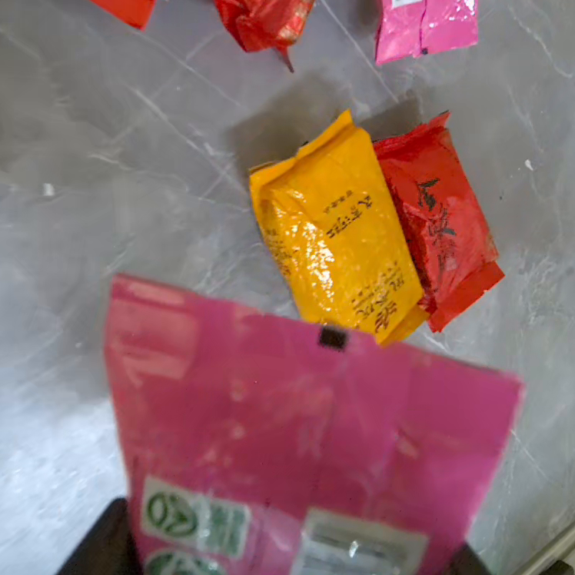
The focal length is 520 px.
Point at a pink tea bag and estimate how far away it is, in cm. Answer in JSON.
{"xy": [304, 453], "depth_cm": 6.7}
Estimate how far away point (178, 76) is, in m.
0.21
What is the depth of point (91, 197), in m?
0.19
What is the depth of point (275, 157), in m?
0.24
